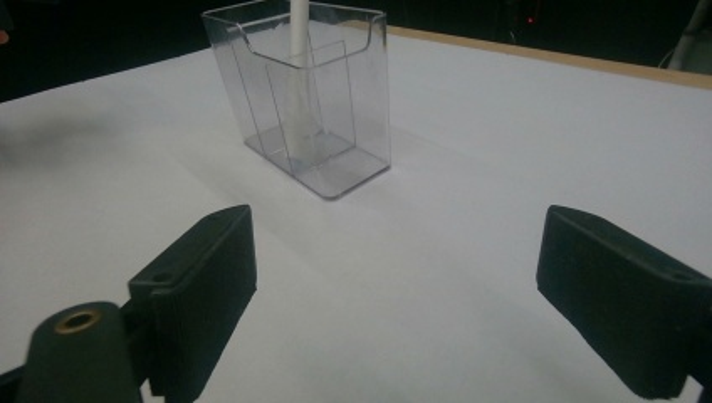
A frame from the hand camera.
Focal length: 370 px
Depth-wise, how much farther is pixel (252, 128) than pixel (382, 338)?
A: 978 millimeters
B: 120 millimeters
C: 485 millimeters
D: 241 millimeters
B
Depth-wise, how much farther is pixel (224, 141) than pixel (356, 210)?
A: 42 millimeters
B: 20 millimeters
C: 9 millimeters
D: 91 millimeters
D
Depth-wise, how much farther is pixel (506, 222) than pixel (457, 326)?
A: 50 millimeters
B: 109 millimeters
A
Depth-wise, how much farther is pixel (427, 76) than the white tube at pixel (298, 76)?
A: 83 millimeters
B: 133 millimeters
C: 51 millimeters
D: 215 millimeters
D
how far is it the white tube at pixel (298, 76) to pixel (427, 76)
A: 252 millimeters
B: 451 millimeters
A
